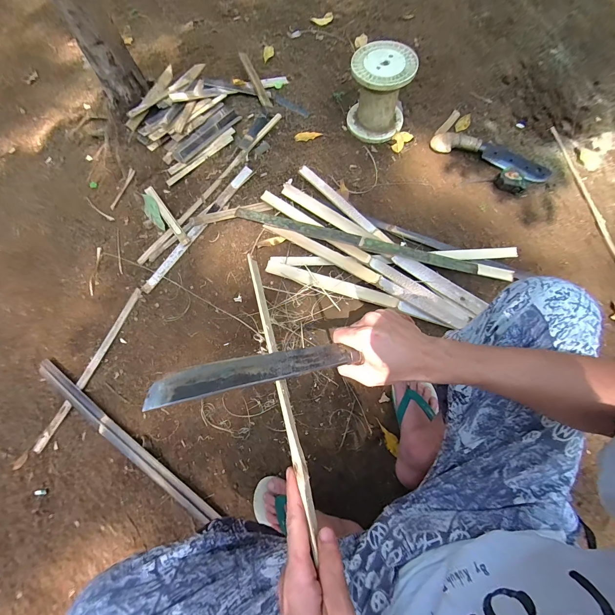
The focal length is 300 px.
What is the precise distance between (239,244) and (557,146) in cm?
114.6

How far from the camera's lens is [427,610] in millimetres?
338

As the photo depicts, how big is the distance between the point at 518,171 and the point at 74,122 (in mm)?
1574

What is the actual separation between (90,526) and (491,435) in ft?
2.890

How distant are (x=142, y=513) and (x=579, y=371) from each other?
2.880ft

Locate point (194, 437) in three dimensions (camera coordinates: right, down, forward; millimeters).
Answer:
(-281, 323, 748)

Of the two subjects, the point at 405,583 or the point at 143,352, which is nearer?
the point at 405,583

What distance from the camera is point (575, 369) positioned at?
316 mm

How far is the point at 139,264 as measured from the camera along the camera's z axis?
0.902m

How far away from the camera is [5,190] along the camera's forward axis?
1.073 meters

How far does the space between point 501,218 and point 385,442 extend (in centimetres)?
74.6

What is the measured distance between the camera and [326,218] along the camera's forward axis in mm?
911

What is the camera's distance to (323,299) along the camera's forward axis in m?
0.850

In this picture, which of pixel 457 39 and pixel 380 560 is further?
pixel 457 39

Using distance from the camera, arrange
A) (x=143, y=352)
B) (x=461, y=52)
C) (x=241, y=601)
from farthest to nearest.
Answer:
(x=461, y=52)
(x=143, y=352)
(x=241, y=601)

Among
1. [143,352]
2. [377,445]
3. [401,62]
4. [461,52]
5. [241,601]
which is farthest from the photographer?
[461,52]

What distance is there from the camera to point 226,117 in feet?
3.348

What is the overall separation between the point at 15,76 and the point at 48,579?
1940 millimetres

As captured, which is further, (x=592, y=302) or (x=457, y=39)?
(x=457, y=39)

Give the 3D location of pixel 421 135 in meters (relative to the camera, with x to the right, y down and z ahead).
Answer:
(0.408, -0.616, 1.074)

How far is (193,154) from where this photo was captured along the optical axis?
961mm

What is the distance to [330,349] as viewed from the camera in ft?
1.192

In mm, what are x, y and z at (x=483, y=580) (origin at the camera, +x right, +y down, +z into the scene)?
(192, 298, 327)
